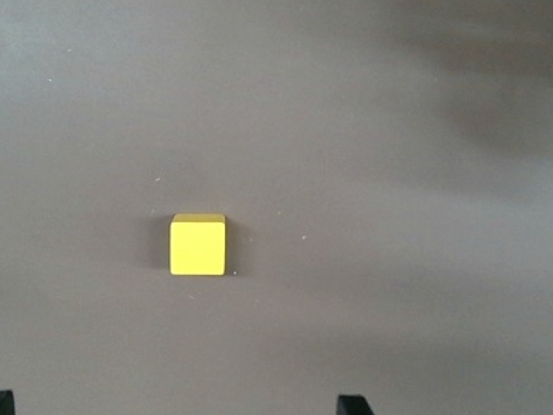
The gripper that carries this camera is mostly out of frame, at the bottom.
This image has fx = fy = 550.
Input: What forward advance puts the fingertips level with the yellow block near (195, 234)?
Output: 34.1 cm
